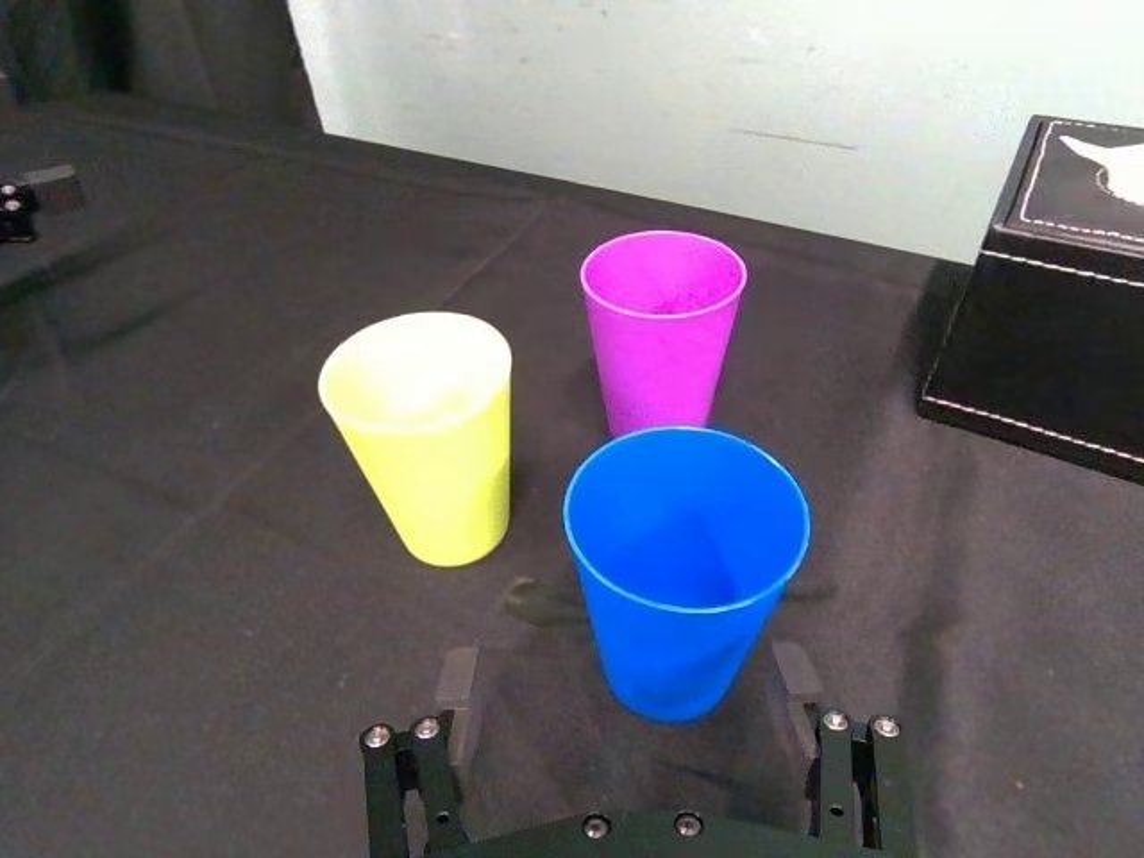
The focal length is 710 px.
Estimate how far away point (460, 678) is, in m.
0.164
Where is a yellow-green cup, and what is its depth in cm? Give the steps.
Location: (415, 388)
Edges: (412, 552), (415, 313)
Size in the image = √((415 − 412)² + (552 − 313)²) = 239 px
True size ≈ 9.0 cm
Depth = focal length × true size / size in the image = 710 × 9.0 / 239 = 26.7 cm
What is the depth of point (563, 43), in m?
0.734
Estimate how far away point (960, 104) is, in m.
0.584
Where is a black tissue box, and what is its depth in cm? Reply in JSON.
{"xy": [1039, 367], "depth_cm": 28.2}
